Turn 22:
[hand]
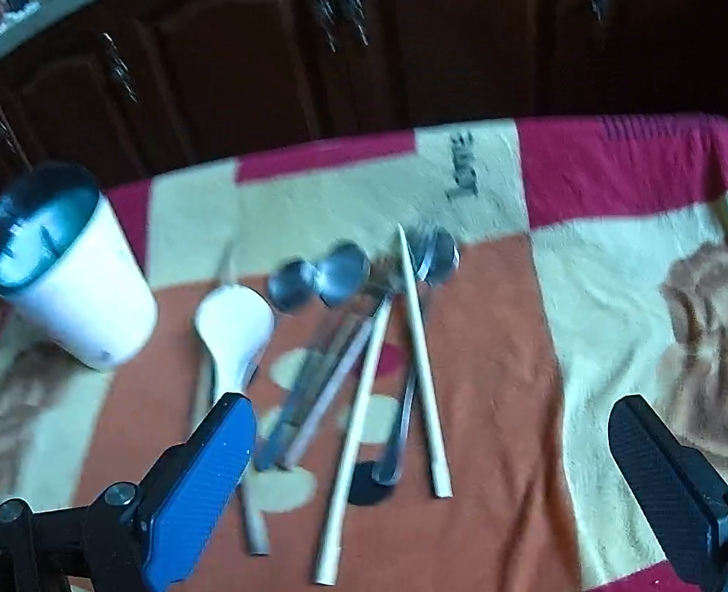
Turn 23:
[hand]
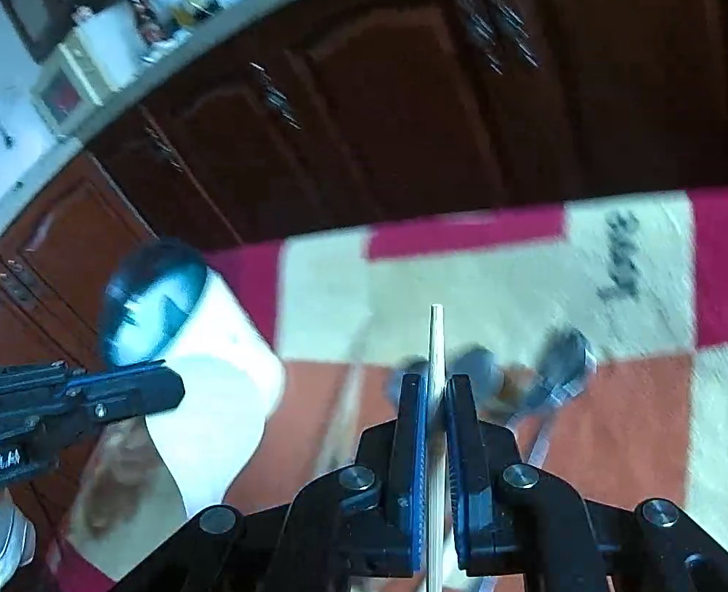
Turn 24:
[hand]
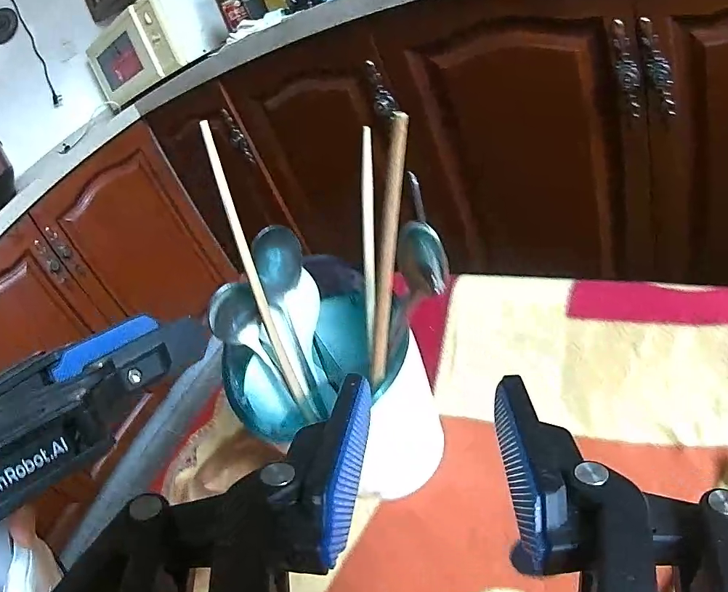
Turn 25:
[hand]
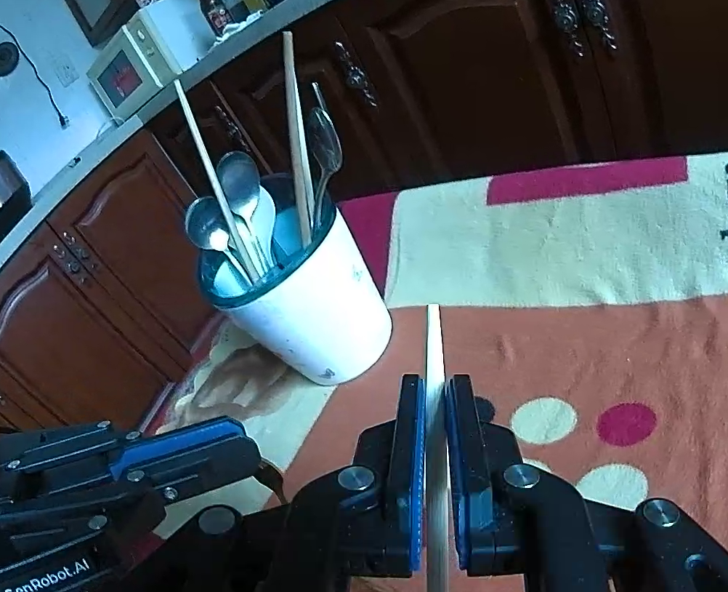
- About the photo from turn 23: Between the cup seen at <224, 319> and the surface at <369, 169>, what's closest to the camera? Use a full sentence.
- Of the cup seen at <224, 319> and the surface at <369, 169>, the lower depth value goes to the cup seen at <224, 319>.
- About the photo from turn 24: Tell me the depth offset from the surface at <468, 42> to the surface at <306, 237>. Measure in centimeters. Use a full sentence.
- The surface at <306, 237> is farther from the camera than the surface at <468, 42> by 53.7 centimetres.
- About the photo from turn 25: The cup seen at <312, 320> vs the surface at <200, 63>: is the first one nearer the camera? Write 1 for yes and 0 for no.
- 1
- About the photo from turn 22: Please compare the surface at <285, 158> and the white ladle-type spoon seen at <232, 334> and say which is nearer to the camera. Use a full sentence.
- Of the surface at <285, 158> and the white ladle-type spoon seen at <232, 334>, the shallower in depth is the white ladle-type spoon seen at <232, 334>.
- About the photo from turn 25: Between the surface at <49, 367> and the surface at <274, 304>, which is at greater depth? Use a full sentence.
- In terms of distance to the camera, between the surface at <49, 367> and the surface at <274, 304> the larger belongs to the surface at <49, 367>.
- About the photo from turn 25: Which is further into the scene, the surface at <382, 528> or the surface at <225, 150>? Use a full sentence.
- As for the surface at <382, 528> and the surface at <225, 150>, the farther away is the surface at <225, 150>.
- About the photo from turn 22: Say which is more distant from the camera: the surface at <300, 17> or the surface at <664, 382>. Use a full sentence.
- Depth comparison of the surface at <300, 17> and the surface at <664, 382>: the farther is the surface at <300, 17>.
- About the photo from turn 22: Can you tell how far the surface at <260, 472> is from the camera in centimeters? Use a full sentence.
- From where the picture was taken, the surface at <260, 472> is about 25.6 centimetres away.
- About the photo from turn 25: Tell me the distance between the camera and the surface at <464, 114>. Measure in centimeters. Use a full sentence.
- From the lens, the surface at <464, 114> is about 73.2 centimetres away.
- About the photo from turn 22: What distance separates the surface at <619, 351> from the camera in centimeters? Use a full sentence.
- The distance from the camera to the surface at <619, 351> is 25.4 centimetres.
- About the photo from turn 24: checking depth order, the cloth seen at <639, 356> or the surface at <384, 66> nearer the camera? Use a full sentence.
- Between the cloth seen at <639, 356> and the surface at <384, 66>, the one closer to the camera is the cloth seen at <639, 356>.
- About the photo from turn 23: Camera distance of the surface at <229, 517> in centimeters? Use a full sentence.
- From where the picture was taken, the surface at <229, 517> is about 7.1 centimetres away.
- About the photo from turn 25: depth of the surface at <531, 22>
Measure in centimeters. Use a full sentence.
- The camera sees the surface at <531, 22> at a depth of 54.6 centimetres.
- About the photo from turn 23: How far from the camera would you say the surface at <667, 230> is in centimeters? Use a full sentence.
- Measured from the camera, the surface at <667, 230> is 22.9 centimetres away.
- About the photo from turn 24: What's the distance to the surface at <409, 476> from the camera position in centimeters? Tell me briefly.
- The surface at <409, 476> sits 28.5 centimetres from the camera.
